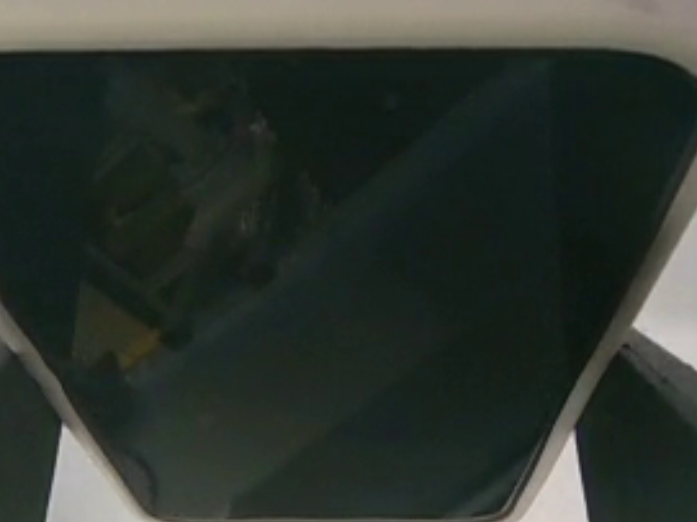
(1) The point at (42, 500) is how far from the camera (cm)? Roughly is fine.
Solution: 13 centimeters
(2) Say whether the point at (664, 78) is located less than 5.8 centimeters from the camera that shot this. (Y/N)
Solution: N
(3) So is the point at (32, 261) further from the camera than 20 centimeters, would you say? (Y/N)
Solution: N
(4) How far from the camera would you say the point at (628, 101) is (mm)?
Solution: 81 millimeters
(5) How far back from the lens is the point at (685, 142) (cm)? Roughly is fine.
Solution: 9 centimeters
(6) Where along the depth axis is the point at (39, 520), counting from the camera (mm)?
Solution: 129 millimeters
